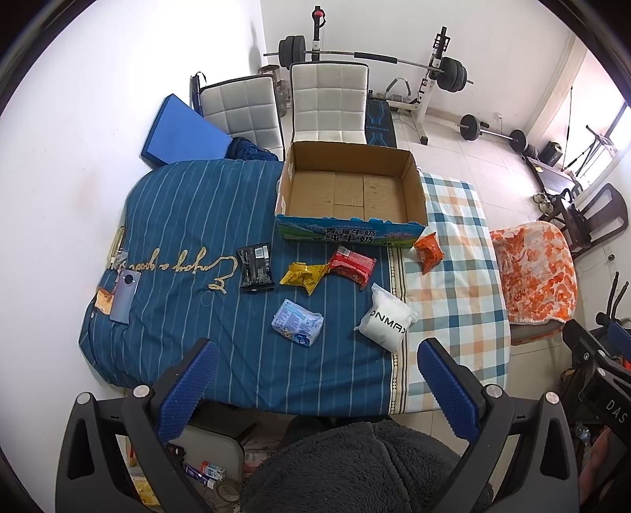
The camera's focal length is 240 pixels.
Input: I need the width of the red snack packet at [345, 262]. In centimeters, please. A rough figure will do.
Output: Approximately 6 centimeters.
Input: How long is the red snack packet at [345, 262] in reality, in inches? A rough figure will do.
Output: close to 4 inches
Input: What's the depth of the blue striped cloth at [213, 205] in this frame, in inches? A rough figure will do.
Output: 24 inches, roughly.
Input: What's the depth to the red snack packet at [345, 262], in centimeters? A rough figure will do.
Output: The red snack packet at [345, 262] sits about 54 centimeters away.
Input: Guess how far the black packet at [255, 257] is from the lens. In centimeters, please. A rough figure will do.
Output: 56 centimeters from the camera.
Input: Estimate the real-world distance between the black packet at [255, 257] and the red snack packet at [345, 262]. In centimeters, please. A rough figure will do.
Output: Looks like 21 centimeters.
